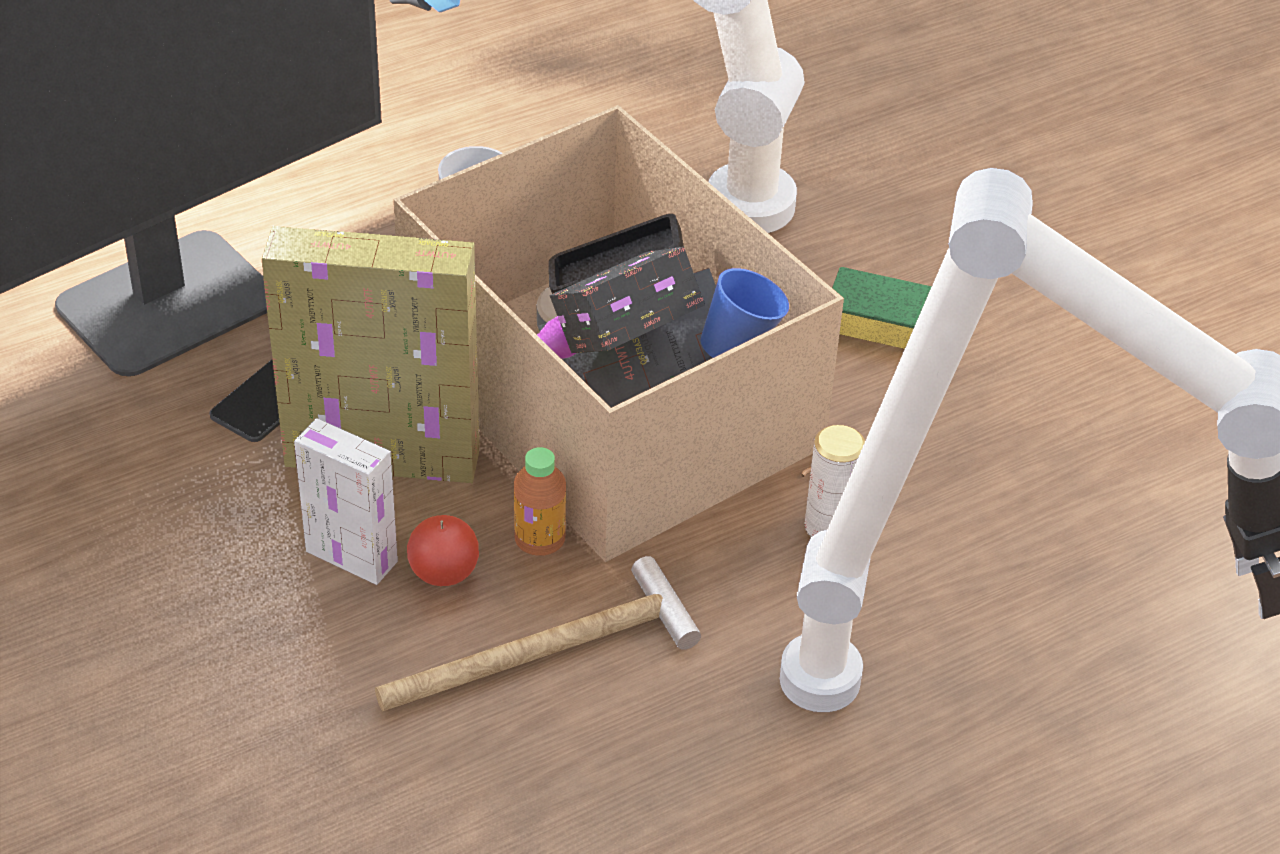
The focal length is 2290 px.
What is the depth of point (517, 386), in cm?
240.9
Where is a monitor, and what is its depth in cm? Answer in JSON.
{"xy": [162, 147], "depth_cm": 252.1}
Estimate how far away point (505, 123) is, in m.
2.935
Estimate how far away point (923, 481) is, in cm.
250.6
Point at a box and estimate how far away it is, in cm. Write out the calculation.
Pixel: (377, 344)
Edge pixels: (272, 357), (476, 351)
Size in the image = sqrt((476 - 272)**2 + (357 - 351)**2) = 204 px
Actual size ~ 21.7 cm
Distance from the camera = focal length * actual size / size in the image = 2290 * 21.7 / 204 = 243.6 cm
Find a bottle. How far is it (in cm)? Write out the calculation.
Pixel: (539, 504)
Edge pixels: (514, 501), (565, 501)
Size in the image = 565 - 514 = 51 px
Actual size ~ 5.3 cm
Distance from the camera = focal length * actual size / size in the image = 2290 * 5.3 / 51 = 238.0 cm
